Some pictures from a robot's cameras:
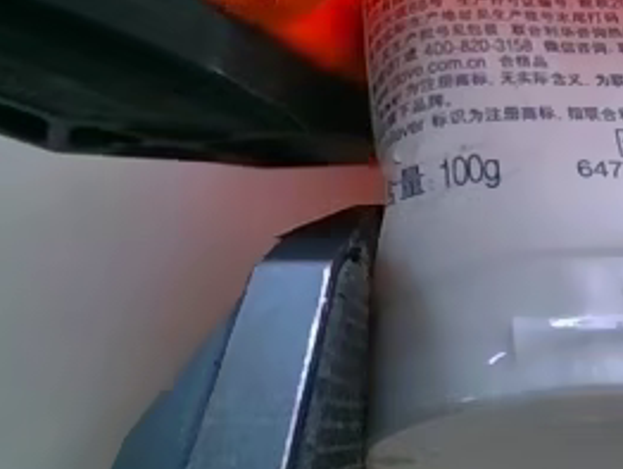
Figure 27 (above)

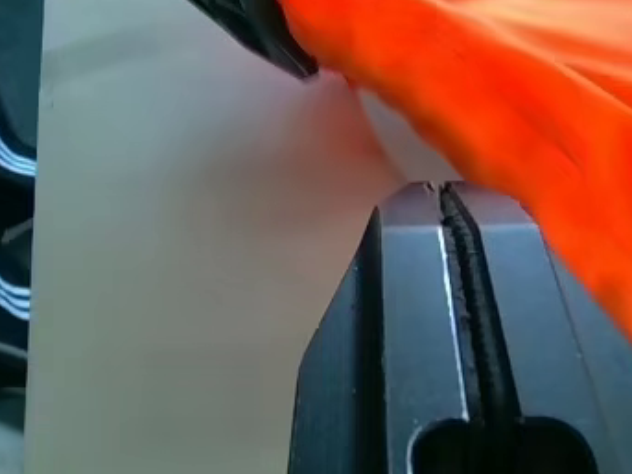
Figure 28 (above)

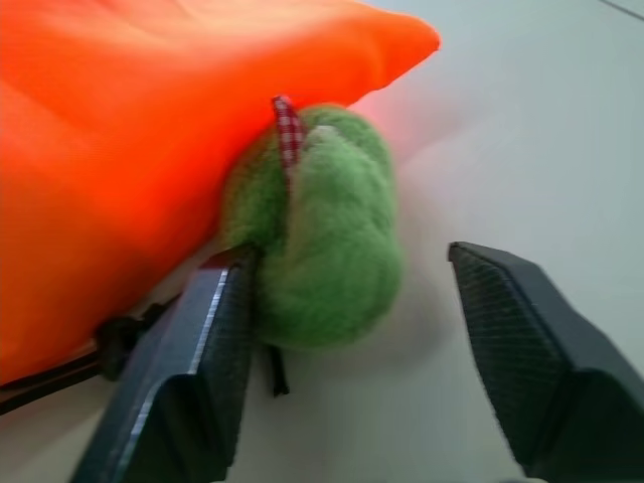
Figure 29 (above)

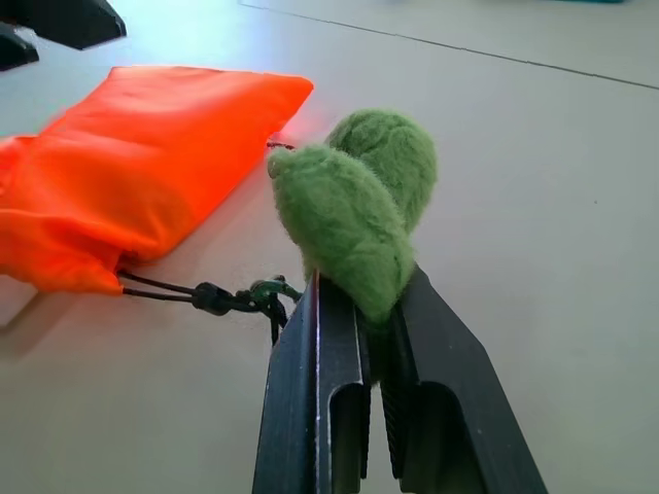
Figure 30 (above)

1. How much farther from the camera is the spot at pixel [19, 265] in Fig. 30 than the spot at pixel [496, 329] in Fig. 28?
4.1 in
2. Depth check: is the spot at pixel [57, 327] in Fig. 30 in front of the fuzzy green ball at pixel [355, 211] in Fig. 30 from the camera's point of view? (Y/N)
N
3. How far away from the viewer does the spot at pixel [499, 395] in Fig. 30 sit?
approx. 2.4 in
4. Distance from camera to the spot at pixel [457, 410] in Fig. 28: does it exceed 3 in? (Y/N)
N
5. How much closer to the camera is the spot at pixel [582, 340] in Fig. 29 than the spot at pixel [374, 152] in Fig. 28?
4.2 in
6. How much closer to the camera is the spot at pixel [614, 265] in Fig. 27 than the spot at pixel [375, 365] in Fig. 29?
0.8 in
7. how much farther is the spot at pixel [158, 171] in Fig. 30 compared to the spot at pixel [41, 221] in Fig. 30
approx. 1.2 in
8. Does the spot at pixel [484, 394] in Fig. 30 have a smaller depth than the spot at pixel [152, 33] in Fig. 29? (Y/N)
Y
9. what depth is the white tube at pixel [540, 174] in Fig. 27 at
approx. 3.1 in
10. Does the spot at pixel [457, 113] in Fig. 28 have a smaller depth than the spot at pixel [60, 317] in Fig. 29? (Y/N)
N
